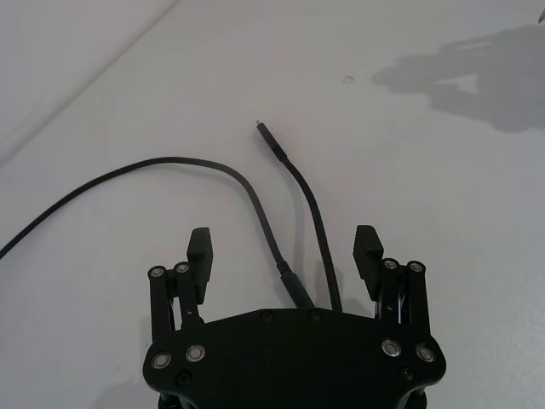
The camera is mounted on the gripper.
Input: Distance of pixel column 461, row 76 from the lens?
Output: 0.278 metres.
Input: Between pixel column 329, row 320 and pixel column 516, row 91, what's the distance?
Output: 0.257 metres.
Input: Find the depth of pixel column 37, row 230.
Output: 0.271 metres.
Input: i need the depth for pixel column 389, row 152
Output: 0.248 metres.
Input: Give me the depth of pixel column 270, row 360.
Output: 0.108 metres.
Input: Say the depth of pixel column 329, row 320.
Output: 0.120 metres.
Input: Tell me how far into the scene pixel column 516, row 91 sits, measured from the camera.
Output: 0.260 metres.
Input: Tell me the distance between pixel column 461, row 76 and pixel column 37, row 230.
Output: 0.374 metres.
